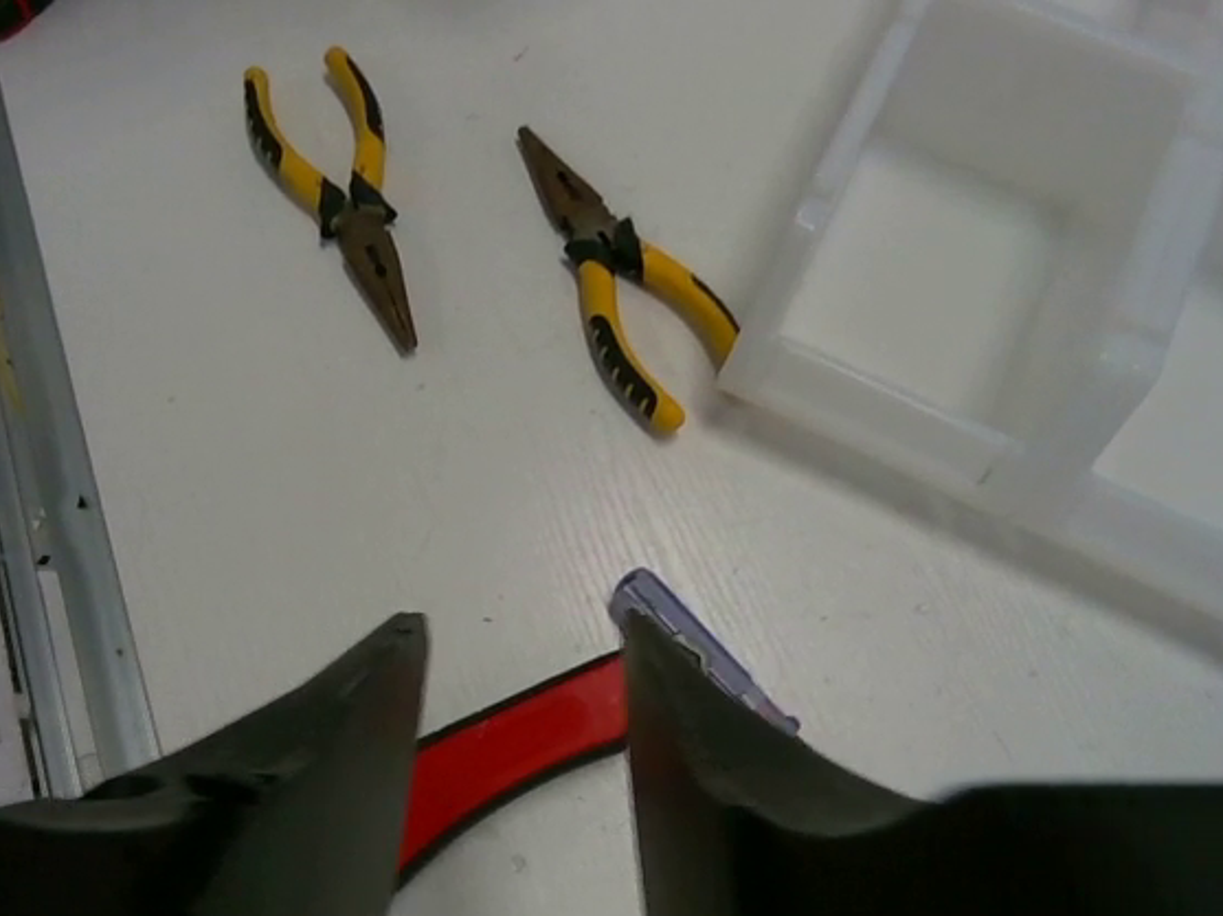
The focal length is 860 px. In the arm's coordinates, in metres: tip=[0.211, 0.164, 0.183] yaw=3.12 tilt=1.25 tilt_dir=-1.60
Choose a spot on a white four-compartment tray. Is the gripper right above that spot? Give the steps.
White four-compartment tray: at (885, 429)
Where the gripper would land: (518, 745)
Gap right in the image ≈ 0.135 m
Gap up in the image ≈ 0.116 m
Image right, in the arm's axes = (cos(yaw), sin(yaw)) = (cos(3.12), sin(3.12)) = (-1.000, 0.022)
Image up, in the arm's axes = (-sin(yaw), cos(yaw)) = (-0.022, -1.000)
Move = gap right × image right + gap up × image up = 0.135 × (-1.000, 0.022) + 0.116 × (-0.022, -1.000) = (-0.138, -0.113) m
New position = tip + move = (0.211, 0.164) + (-0.138, -0.113) = (0.073, 0.051) m
Distance to move = √((-0.138)² + (-0.113)²) = 0.178 m
Lined up (within 0.02 m)? 0.178 ≥ 0.02, so no
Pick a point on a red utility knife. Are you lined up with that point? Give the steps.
Red utility knife: at (514, 758)
Where the gripper would land: (518, 745)
Gap right in the image ≈ -0.001 m
Gap up in the image ≈ -0.004 m
Image right, in the arm's axes = (cos(yaw), sin(yaw)) = (cos(3.12), sin(3.12)) = (-1.000, 0.022)
Image up, in the arm's axes = (-sin(yaw), cos(yaw)) = (-0.022, -1.000)
Move = gap right × image right + gap up × image up = -0.001 × (-1.000, 0.022) + (-0.004) × (-0.022, -1.000) = (0.001, 0.004) m
New position = tip + move = (0.211, 0.164) + (0.001, 0.004) = (0.212, 0.168) m
Distance to move = √(0.001² + 0.004²) = 0.004 m
Lined up (within 0.02 m)? 0.004 < 0.02, so yes
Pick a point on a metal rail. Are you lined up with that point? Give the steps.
Metal rail: at (12, 398)
Where the gripper would land: (518, 745)
Gap right in the image ≈ -0.214 m
Gap up in the image ≈ 0.139 m
Image right, in the arm's axes = (cos(yaw), sin(yaw)) = (cos(3.12), sin(3.12)) = (-1.000, 0.022)
Image up, in the arm's axes = (-sin(yaw), cos(yaw)) = (-0.022, -1.000)
Move = gap right × image right + gap up × image up = -0.214 × (-1.000, 0.022) + 0.139 × (-0.022, -1.000) = (0.211, -0.144) m
New position = tip + move = (0.211, 0.164) + (0.211, -0.144) = (0.422, 0.020) m
Distance to move = √(0.211² + (-0.144)²) = 0.255 m
Lined up (within 0.02 m)? 0.255 ≥ 0.02, so no
